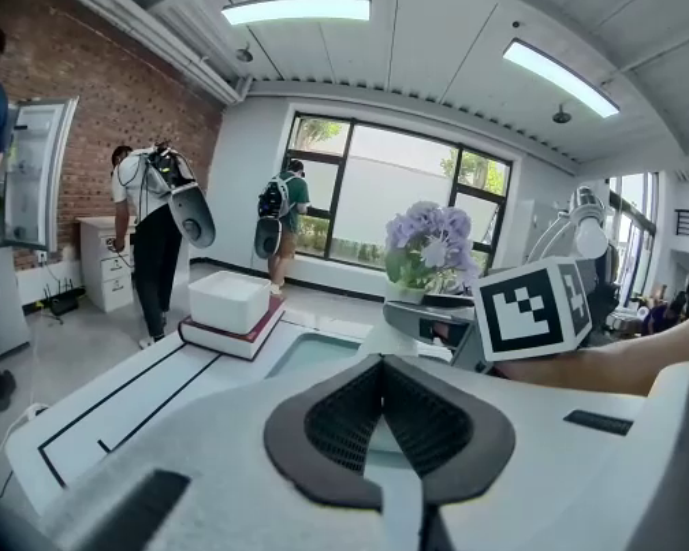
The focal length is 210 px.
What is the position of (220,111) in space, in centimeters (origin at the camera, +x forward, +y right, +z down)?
(236.2, -195.1, -234.6)

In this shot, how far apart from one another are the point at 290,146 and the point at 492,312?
3390 mm

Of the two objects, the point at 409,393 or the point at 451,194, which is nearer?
the point at 409,393

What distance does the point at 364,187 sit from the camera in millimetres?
2782

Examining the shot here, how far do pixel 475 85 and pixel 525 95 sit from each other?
0.592 m

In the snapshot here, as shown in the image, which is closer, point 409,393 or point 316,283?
point 409,393

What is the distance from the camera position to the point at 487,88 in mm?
1379

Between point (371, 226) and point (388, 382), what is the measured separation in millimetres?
2924

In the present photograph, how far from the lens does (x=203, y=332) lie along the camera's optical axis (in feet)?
1.184

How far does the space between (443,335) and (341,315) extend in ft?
7.347

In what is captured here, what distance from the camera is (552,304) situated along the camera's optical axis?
0.097 metres

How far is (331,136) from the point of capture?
2.657 meters

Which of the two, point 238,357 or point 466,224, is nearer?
point 466,224

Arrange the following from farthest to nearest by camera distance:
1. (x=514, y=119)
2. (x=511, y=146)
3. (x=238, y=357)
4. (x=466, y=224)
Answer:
(x=511, y=146), (x=514, y=119), (x=238, y=357), (x=466, y=224)

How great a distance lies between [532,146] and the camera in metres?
1.903

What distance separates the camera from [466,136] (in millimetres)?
2139

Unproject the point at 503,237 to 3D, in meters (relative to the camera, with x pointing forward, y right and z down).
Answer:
(2.552, 2.427, -0.555)

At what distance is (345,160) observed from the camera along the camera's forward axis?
2.711m

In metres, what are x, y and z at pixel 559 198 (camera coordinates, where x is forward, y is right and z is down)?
(2.068, 3.387, -1.167)

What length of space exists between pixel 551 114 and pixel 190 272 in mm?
5076

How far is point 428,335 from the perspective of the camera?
193 mm

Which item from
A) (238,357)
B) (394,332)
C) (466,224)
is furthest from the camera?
(238,357)

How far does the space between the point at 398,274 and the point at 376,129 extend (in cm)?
314.5
